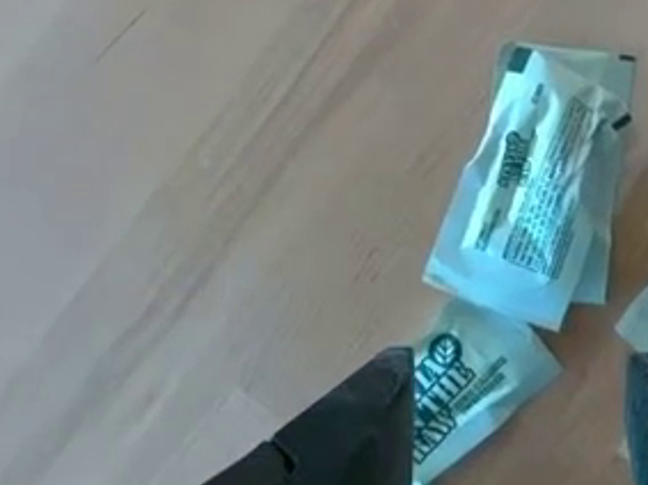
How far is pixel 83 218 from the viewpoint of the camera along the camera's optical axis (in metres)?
0.203

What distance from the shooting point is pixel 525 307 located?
172 millimetres

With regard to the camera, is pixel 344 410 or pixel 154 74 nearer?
pixel 344 410

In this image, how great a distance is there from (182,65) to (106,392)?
8.6cm

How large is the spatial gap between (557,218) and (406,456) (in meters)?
0.088

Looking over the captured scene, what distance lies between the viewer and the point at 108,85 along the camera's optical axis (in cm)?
20.0

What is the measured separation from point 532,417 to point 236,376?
7.7 centimetres

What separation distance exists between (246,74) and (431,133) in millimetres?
49

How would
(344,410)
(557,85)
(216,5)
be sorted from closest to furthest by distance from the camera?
1. (344,410)
2. (557,85)
3. (216,5)

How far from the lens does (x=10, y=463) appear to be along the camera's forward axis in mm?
212

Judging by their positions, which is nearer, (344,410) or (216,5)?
(344,410)

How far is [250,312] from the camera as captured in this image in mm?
196

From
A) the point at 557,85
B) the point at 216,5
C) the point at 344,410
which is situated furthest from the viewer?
the point at 216,5

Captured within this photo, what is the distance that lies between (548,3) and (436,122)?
0.132 feet

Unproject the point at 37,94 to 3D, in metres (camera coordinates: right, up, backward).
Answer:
(-0.070, 0.037, -0.204)

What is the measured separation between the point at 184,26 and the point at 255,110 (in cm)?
2.7

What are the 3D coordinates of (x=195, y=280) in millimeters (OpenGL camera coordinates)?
(-31, -10, -199)

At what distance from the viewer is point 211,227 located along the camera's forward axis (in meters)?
0.197

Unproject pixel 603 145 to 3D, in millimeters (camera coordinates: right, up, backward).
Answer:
(67, 24, -170)

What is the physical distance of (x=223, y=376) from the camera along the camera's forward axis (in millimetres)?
199

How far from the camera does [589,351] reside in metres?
0.179

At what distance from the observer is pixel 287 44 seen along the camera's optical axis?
0.190 m

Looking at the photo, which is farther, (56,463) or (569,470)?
(56,463)
